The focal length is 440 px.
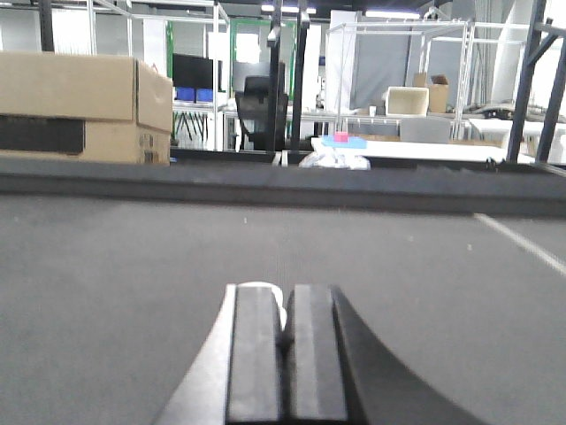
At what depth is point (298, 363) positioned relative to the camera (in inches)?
3.48

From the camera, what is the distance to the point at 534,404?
0.361m

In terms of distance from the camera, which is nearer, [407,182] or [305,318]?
[305,318]

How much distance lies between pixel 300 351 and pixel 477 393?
35.0cm

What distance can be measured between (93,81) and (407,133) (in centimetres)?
225.0

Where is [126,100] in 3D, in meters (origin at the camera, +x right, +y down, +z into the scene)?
(-0.316, -0.199, 0.895)

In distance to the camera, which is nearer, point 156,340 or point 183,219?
point 156,340

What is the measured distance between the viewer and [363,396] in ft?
0.245

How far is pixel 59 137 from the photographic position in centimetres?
90.5

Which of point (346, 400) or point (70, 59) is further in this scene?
point (70, 59)

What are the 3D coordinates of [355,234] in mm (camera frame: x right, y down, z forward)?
(126, 63, 758)

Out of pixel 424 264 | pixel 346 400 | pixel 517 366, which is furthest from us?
pixel 424 264

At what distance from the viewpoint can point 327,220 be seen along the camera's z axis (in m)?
0.836

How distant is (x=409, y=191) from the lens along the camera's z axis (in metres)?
0.921

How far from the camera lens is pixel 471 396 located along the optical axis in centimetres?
36.8

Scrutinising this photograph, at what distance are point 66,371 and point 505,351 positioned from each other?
408 mm

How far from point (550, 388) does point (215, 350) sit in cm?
40.2

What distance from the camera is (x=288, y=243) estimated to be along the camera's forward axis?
2.327 ft

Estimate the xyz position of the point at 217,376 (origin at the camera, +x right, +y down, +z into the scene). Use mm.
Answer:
(-12, 35, 85)

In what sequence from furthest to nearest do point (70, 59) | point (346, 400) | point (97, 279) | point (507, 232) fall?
1. point (70, 59)
2. point (507, 232)
3. point (97, 279)
4. point (346, 400)

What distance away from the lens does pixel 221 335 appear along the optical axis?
97 mm

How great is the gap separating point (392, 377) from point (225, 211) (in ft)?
2.606

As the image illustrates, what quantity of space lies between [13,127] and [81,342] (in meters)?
0.654
